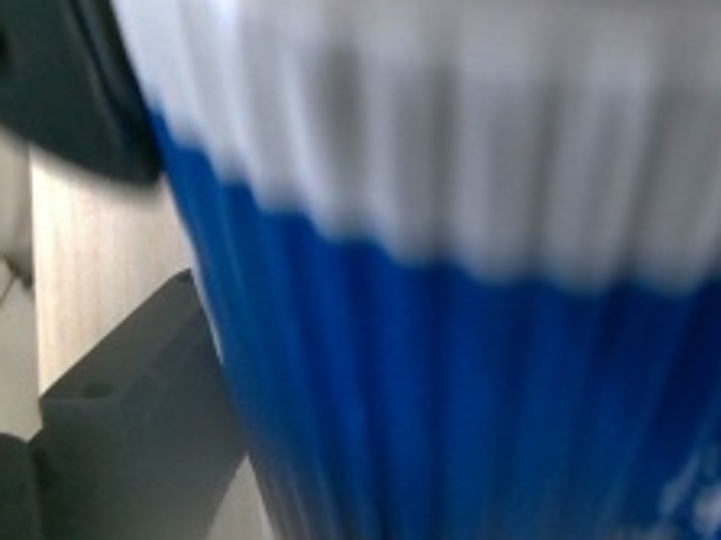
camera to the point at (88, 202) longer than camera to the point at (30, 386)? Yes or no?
No
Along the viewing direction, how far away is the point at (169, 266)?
24.2 cm
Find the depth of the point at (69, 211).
24.9 cm
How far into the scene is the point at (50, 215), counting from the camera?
25.0 cm
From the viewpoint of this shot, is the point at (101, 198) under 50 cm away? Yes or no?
Yes
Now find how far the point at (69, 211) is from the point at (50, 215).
0.6 cm
